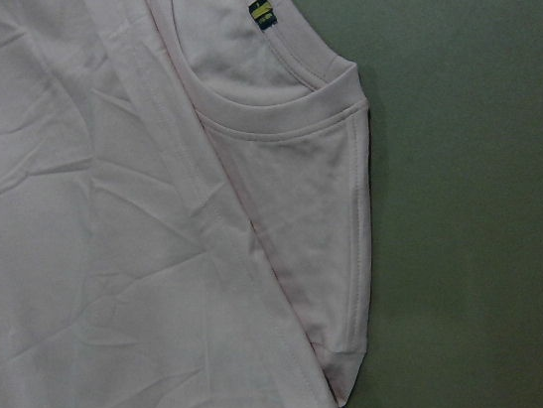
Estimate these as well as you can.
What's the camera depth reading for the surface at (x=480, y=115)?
0.221 m

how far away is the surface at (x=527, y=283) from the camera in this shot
0.219 m

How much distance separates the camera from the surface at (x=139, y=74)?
0.297 m

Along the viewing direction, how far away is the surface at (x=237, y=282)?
0.282 m

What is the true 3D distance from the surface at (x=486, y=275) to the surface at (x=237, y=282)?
0.139 m

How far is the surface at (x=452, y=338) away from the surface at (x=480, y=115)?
0.113 m

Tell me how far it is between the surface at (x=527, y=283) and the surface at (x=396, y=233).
0.065 m

